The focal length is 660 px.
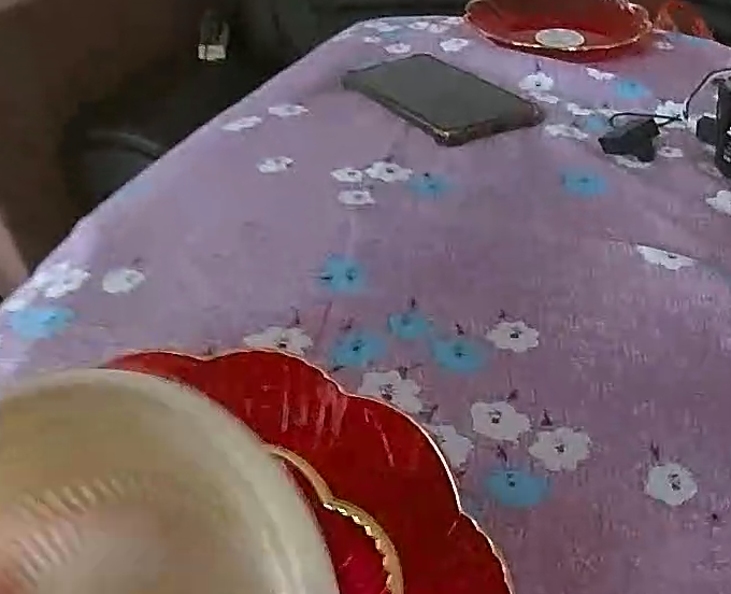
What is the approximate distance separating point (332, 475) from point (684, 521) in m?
0.11

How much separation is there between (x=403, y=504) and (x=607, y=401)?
0.343 ft

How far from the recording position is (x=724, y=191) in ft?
1.11

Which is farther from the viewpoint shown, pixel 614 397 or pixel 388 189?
pixel 388 189

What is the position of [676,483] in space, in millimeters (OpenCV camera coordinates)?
(105, 55, 196)

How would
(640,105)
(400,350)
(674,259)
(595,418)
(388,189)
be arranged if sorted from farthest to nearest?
1. (640,105)
2. (388,189)
3. (674,259)
4. (400,350)
5. (595,418)

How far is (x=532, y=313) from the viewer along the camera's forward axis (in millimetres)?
270

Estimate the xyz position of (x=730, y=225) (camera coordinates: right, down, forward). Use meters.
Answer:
(0.190, -0.050, 0.311)

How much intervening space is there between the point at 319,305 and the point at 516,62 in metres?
0.31

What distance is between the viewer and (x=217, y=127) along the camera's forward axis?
465 mm

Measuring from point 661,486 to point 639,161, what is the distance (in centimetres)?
23.2

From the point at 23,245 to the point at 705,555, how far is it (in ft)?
4.46

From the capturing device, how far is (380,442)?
0.17 metres

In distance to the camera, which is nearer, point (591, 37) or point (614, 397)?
point (614, 397)

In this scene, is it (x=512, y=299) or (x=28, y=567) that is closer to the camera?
(x=28, y=567)

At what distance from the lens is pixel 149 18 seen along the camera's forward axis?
4.673ft

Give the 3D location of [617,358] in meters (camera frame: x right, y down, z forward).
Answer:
(0.098, 0.019, 0.244)

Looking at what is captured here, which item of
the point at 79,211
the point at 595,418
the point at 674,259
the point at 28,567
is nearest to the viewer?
the point at 28,567

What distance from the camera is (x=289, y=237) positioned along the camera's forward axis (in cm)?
33.3

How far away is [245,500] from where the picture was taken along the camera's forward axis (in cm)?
13.2

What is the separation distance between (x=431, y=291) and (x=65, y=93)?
1.24m

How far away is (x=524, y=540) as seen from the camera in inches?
7.41

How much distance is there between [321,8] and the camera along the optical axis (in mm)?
1444
